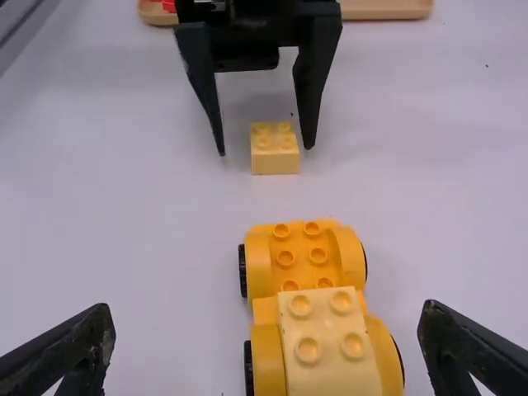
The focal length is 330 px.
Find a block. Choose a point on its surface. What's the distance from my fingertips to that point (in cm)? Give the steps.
Where the fingertips would meet: pixel (267, 320), depth ≈ 9.5 cm
Block: pixel (274, 140), depth ≈ 21.9 cm
Ahead = object depth - fingertip depth = 21.9 - 9.5 = 12.4 cm
Right of the fingertips ≈ 0.6 cm
Down from the fingertips ≈ -7.6 cm
Straight-line distance = √(ahead² + right² + down²) = √(12.4² + 0.6² + (-7.6)²) = 14.6 cm
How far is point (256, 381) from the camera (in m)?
0.11
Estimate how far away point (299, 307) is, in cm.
12.2
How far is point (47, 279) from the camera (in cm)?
17.3
